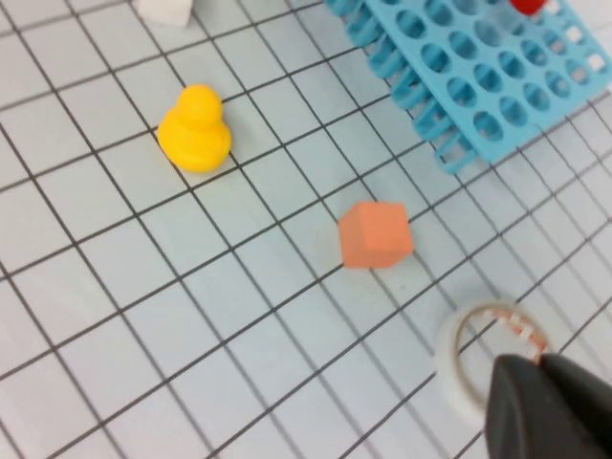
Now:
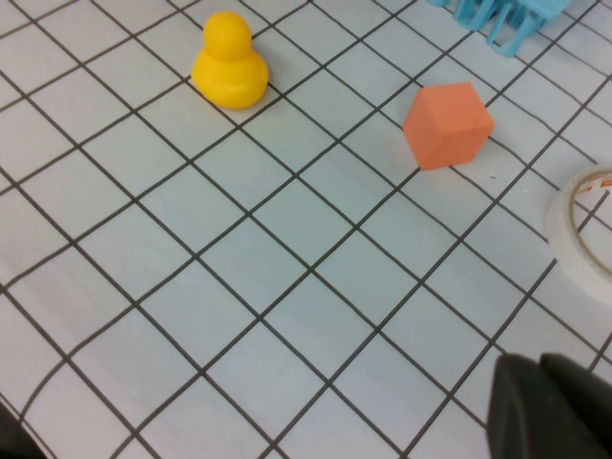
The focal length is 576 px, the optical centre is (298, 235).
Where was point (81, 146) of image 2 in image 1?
[36, 178]
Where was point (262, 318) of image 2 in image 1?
[168, 383]
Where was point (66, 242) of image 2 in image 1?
[2, 274]
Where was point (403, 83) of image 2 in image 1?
[349, 179]
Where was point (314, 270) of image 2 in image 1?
[225, 344]
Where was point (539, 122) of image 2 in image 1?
[456, 243]
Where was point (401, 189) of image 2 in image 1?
[322, 281]
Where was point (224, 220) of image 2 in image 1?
[154, 280]
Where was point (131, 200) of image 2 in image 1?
[71, 243]
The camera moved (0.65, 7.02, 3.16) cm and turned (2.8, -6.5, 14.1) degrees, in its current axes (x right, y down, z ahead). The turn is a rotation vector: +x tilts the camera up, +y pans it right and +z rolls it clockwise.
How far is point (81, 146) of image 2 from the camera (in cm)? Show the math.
Same point in image 1: (36, 178)
Lens distortion: small
Without the rotation = (36, 178) rotated by (-2.8, 6.5, -14.1) degrees = (109, 263)
Shift in y = 263 - 146 = 117 px
Pixels from centre = 263 - 235 = 28 px
Depth = (focal length * move down - pixels from centre * move ahead) / shift = (576 * 7.02 - 28 * 3.16) / 117 = (4043.52 - 88.48) / 117 = 3955.04 / 117 = 33.8 cm
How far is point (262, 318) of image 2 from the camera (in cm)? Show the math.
Same point in image 1: (168, 383)
Lens distortion: small
Without the rotation = (168, 383) rotated by (-2.8, 6.5, -14.1) degrees = (276, 430)
Shift in y = 430 - 318 = 112 px
Pixels from centre = 430 - 235 = 195 px
Depth = (focal length * move down - pixels from centre * move ahead) / shift = (576 * 7.02 - 195 * 3.16) / 112 = (4043.52 - 616.2) / 112 = 3427.32 / 112 = 30.6 cm
